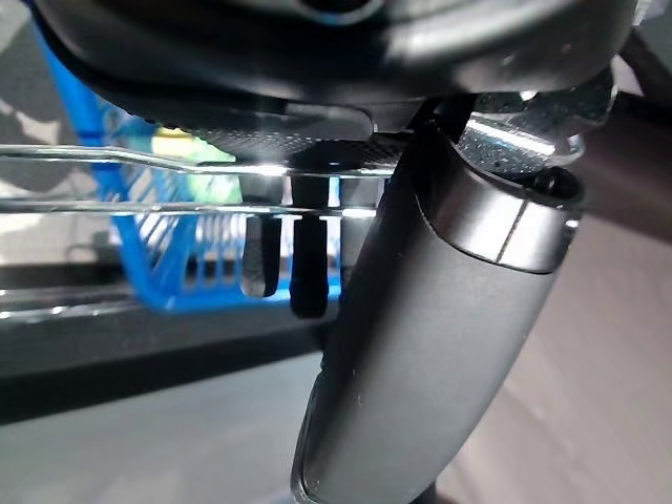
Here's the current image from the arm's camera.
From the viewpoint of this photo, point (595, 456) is 24.4 inches away.
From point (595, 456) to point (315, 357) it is 28.5 inches.
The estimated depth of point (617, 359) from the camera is 24.3 inches.
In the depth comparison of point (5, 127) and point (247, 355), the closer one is point (5, 127).
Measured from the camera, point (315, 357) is 42.9 inches away.
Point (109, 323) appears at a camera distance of 25.9 inches.
